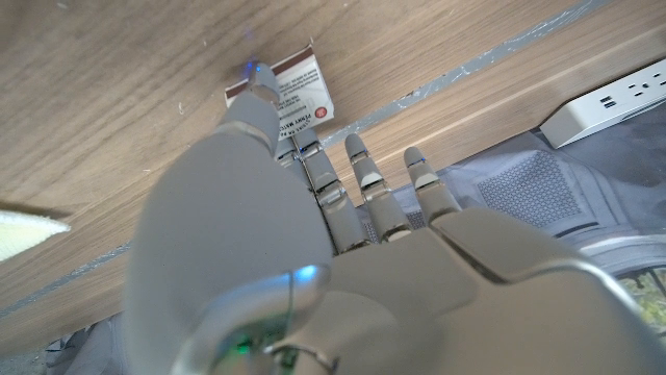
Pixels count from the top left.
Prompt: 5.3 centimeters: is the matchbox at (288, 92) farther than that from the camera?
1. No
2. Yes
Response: 2

